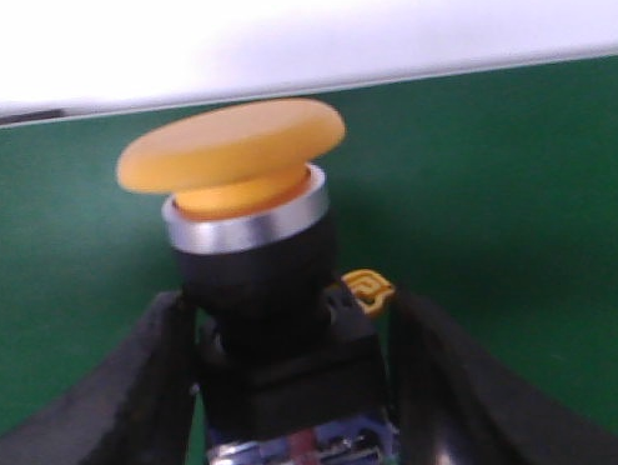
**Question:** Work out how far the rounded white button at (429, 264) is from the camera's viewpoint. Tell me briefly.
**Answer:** I'd need a view that shows the rounded white button, and this one doesn't.

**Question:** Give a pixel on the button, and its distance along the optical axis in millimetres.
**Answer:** (246, 209), 105 millimetres

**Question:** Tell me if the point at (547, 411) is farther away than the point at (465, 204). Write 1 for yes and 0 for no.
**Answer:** 0

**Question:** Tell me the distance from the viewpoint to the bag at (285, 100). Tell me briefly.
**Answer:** I'd need a view that shows the bag, and this one doesn't.

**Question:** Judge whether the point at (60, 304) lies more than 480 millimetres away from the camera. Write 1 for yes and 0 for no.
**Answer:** 0

